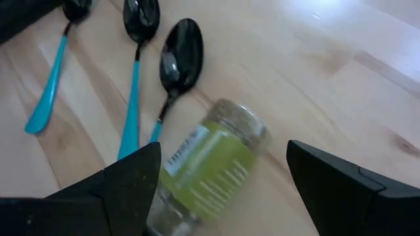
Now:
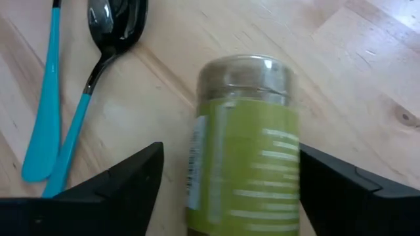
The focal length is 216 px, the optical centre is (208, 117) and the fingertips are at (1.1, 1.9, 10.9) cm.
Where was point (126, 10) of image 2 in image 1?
[189, 68]
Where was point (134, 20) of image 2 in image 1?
[193, 73]
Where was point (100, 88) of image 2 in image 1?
[167, 119]
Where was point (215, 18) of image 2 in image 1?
[252, 69]
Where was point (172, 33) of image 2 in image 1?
[218, 79]
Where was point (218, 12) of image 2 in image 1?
[254, 64]
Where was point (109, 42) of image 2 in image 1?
[174, 86]
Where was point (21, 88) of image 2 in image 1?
[111, 118]
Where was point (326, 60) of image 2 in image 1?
[339, 100]
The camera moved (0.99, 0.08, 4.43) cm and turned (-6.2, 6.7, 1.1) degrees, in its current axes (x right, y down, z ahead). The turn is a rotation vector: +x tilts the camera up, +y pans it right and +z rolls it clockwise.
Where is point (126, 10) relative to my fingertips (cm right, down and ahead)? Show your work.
In image 1: (189, 68)
Lens distortion: small
Without the rotation = (189, 68) rotated by (6.2, -6.7, -1.1) degrees = (161, 42)
Shift in x = 161 - 126 = 35 px
Pixels from centre = 161 - 208 = -47 px
Depth = (focal length * move right - pixels from centre * move ahead) / shift = (216 * 0.99 - (-47) * 4.43) / 35 = (213.84 - (-208.21)) / 35 = 422.05 / 35 = 12.1 cm
Right of the camera = (x - centre x) * depth / focal length = (126 - 208) * 12.1 / 216 = -4.6 cm
Down from the camera = (y - centre y) * depth / focal length = (10 - 117) * 12.1 / 216 = -6.0 cm
Offset = (right, down, depth) - fingertips = (-4.6, -6.0, 12.1) - (1.1, 1.9, 10.9) = (-5.7, -7.9, 1.2) cm
Between the fingers? no
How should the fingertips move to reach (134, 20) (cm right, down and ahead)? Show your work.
In image 1: (193, 73)
Lens distortion: small
Without the rotation = (193, 73) rotated by (6.2, -6.7, -1.1) degrees = (165, 48)
Shift in x = 165 - 134 = 31 px
Pixels from centre = 165 - 208 = -43 px
Depth = (focal length * move right - pixels from centre * move ahead) / shift = (216 * 0.99 - (-43) * 4.43) / 31 = (213.84 - (-190.49)) / 31 = 404.33 / 31 = 13.0 cm
Right of the camera = (x - centre x) * depth / focal length = (134 - 208) * 13.0 / 216 = -4.5 cm
Down from the camera = (y - centre y) * depth / focal length = (20 - 117) * 13.0 / 216 = -5.8 cm
Offset = (right, down, depth) - fingertips = (-4.5, -5.8, 13.0) - (1.1, 1.9, 10.9) = (-5.6, -7.7, 2.1) cm
Between the fingers? no
